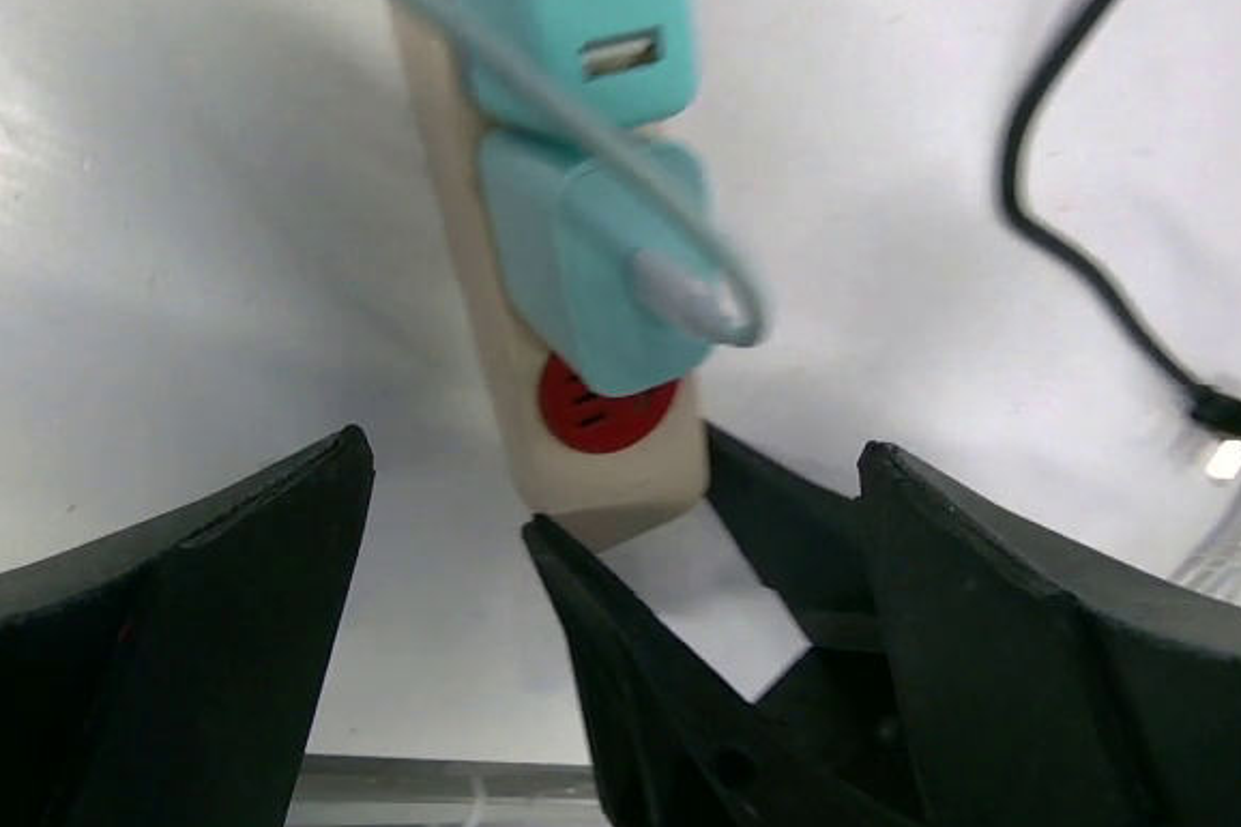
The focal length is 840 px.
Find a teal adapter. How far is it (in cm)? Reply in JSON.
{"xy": [572, 230], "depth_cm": 13.6}
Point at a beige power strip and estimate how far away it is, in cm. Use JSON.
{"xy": [604, 499], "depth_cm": 21.2}
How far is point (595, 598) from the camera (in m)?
0.192
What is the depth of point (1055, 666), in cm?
7.8
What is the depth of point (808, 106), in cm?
22.9
